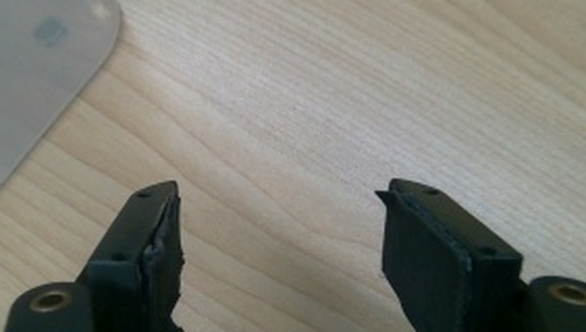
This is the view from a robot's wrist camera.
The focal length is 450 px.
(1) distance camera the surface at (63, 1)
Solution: 0.169 m.
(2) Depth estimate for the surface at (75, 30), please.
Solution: 0.164 m.
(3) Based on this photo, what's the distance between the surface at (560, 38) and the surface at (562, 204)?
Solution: 0.060 m.
